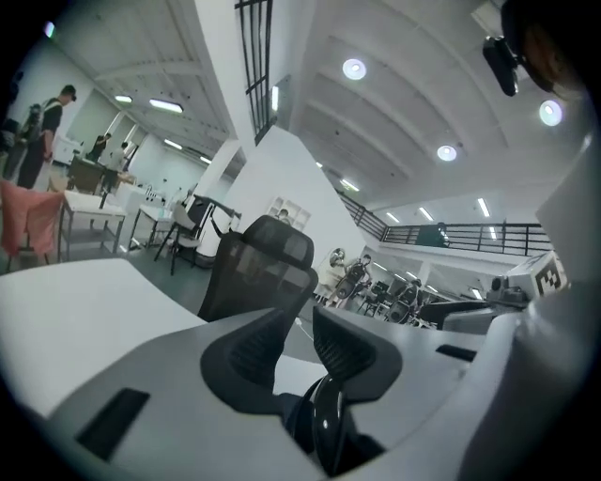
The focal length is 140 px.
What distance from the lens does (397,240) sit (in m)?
4.65

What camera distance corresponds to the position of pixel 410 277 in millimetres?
4213

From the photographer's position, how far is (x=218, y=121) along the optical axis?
92.98 inches

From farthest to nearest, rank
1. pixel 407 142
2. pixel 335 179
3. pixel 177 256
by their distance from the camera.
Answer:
pixel 335 179 > pixel 407 142 > pixel 177 256

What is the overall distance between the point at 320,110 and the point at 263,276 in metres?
5.98

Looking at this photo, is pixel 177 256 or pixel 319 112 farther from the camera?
pixel 319 112

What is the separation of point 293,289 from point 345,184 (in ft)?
20.77

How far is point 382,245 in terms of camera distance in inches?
198.69

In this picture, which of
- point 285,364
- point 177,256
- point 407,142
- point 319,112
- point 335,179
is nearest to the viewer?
point 285,364

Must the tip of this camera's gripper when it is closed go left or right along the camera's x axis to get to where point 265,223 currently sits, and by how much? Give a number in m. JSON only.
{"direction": "left", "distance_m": 0.162}

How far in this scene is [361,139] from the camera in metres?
4.53

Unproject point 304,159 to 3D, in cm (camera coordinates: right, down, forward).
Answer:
(17.5, -204.6, 348.7)

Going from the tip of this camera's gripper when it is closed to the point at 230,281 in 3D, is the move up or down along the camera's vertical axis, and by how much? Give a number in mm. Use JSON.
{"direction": "down", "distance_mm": 150}

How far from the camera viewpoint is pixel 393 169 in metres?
4.88

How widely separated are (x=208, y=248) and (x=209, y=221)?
42.5 centimetres

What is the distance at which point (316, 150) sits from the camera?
577.3 cm

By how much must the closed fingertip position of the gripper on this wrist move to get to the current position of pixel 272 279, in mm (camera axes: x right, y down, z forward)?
(-129, 152, 546)

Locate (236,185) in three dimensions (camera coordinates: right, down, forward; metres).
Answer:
(-1.511, -1.246, 3.206)

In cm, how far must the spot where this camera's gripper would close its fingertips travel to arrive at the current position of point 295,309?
64.5

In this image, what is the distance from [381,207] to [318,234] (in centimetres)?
409.4

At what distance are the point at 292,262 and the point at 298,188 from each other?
3068 mm

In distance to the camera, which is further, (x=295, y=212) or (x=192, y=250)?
(x=295, y=212)

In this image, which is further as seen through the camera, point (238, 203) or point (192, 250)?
point (238, 203)

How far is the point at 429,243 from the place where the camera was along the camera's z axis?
11.533 feet

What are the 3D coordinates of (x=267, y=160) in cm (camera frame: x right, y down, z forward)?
(-78.2, -193.5, 330.7)

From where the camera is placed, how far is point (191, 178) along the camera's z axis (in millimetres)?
4289

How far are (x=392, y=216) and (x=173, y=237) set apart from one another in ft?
22.99
